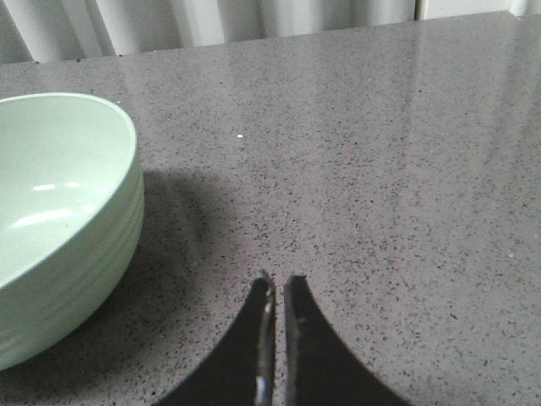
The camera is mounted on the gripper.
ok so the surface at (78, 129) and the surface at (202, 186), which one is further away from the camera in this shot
the surface at (202, 186)
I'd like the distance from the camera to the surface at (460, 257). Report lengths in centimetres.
roughly 26.3 cm
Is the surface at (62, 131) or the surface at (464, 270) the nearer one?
the surface at (464, 270)
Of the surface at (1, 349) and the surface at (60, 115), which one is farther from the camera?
the surface at (60, 115)
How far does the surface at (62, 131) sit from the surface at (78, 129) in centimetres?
roughly 1.4 cm
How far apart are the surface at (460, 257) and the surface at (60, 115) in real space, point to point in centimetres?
roughly 28.7 cm
